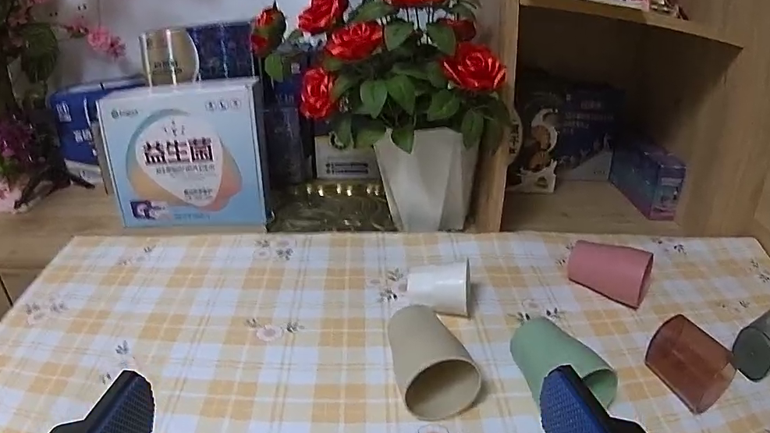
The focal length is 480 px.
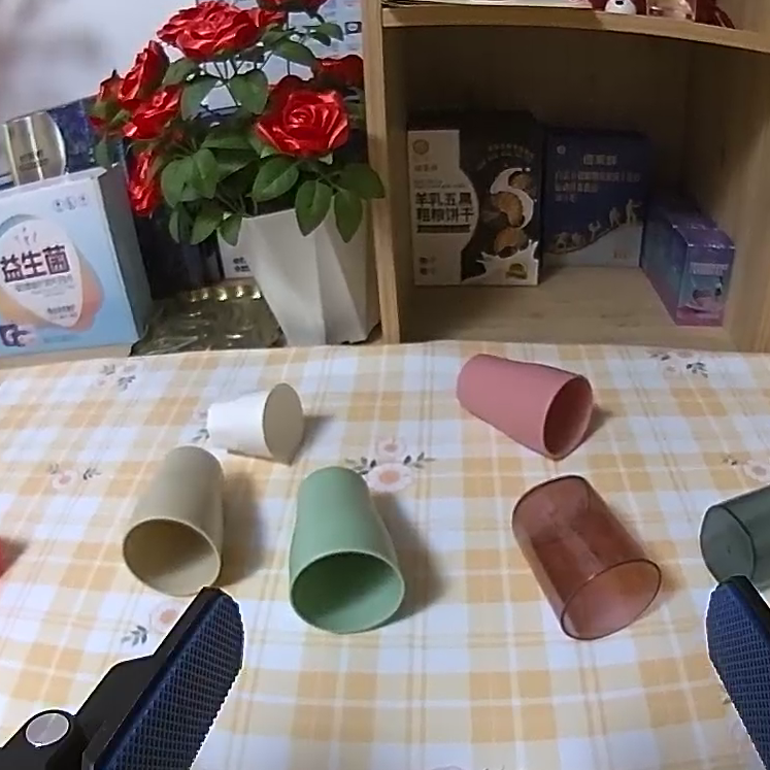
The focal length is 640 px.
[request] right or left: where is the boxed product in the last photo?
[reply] right
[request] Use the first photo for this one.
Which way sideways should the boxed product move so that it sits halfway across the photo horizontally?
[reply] right
